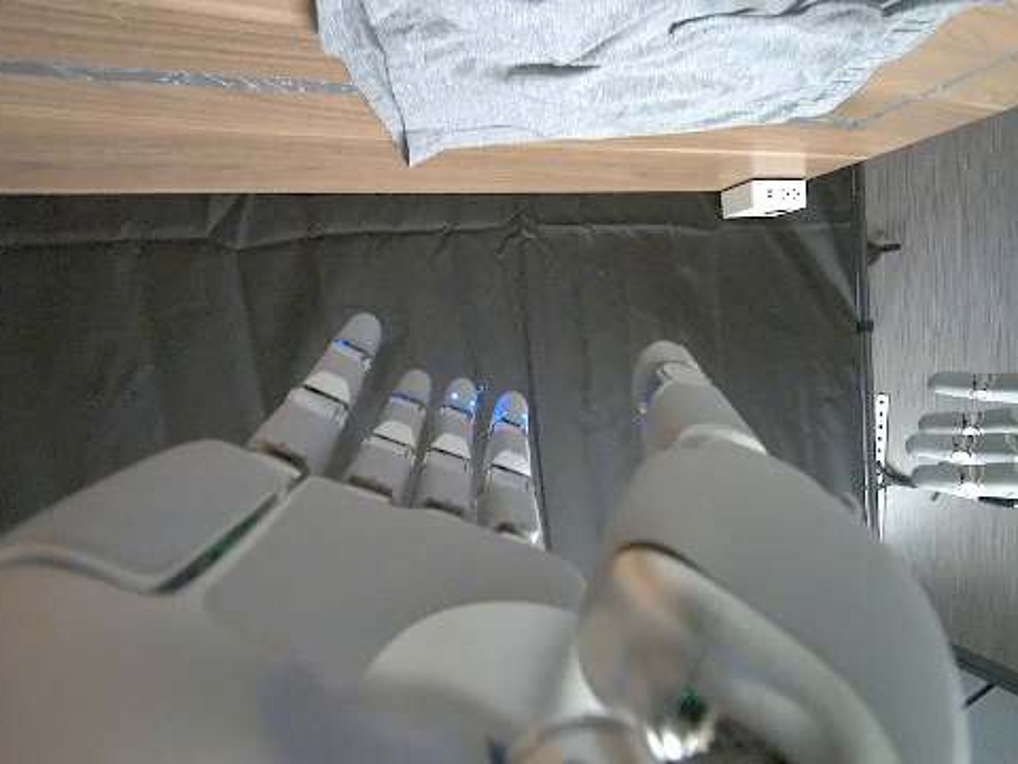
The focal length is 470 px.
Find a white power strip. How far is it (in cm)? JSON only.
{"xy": [760, 198], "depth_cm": 84.7}
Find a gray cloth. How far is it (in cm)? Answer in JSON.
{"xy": [486, 73], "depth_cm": 35.6}
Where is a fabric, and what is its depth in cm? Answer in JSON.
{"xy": [62, 332], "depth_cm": 55.6}
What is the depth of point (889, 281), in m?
1.675
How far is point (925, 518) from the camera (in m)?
1.595
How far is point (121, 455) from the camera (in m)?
0.580
